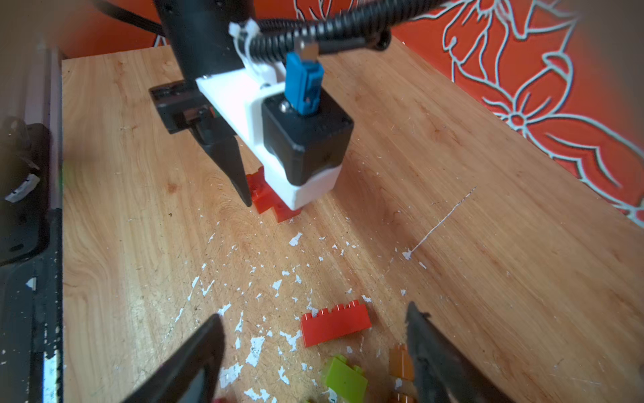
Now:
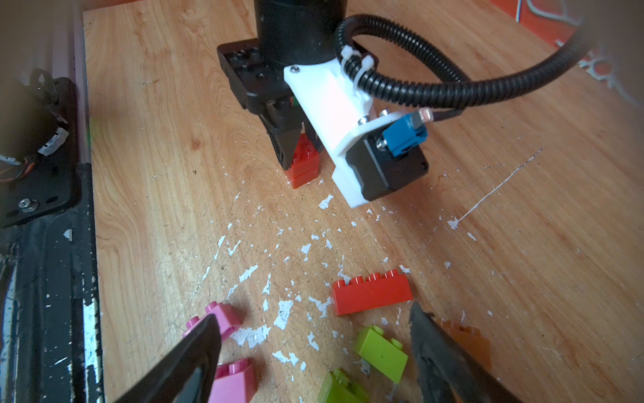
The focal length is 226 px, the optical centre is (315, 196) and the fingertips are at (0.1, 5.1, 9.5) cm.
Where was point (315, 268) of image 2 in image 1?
[285, 303]
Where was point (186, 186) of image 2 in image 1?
[161, 228]
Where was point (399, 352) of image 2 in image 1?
[360, 377]
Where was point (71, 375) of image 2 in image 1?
out of view
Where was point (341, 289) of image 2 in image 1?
[309, 322]
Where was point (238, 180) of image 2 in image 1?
[213, 222]
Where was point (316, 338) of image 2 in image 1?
[287, 372]
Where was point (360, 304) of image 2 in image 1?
[327, 334]
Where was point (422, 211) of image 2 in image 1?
[381, 244]
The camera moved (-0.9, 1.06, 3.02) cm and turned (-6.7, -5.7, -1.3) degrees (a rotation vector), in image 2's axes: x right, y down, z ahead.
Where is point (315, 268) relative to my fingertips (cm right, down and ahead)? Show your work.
Same point in image 1: (285, 303)
Lens distortion: small
Corrected for the turn = (285, 303) rotated by (6.7, 5.7, 1.3) degrees = (307, 271)
Disparity in x = 307 - 315 = -8 px, too small to triangulate
Depth: about 22.2 cm
Right of the camera: about 0.0 cm
Down from the camera: about 6.6 cm
Offset = (right, down, depth) - fingertips = (0.0, 6.6, 22.2) - (0.1, 5.1, 9.5) = (-0.1, 1.5, 12.7) cm
Between the fingers? no
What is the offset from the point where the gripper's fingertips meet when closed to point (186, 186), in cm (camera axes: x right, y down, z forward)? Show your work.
Same point in image 1: (161, 228)
Lens distortion: small, but non-square pixels can throw off triangulation
Depth: about 25.6 cm
Right of the camera = (x - centre x) * depth / focal length = (186 - 315) * 25.6 / 226 = -14.6 cm
Down from the camera = (y - centre y) * depth / focal length = (186 - 196) * 25.6 / 226 = -1.1 cm
Offset = (right, down, depth) - fingertips = (-14.6, -1.1, 25.6) - (0.1, 5.1, 9.5) = (-14.7, -6.2, 16.1) cm
Between the fingers? no
